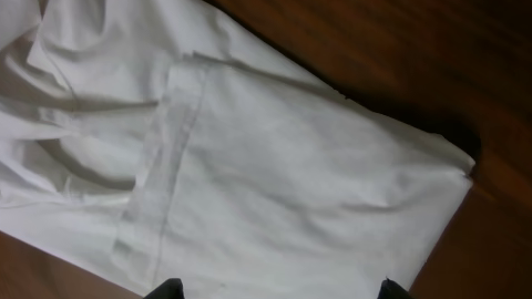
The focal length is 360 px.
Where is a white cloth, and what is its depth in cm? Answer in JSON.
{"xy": [167, 163], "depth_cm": 25.1}
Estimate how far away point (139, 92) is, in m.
0.246
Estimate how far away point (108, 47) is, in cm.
24.4
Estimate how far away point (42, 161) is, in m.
0.253
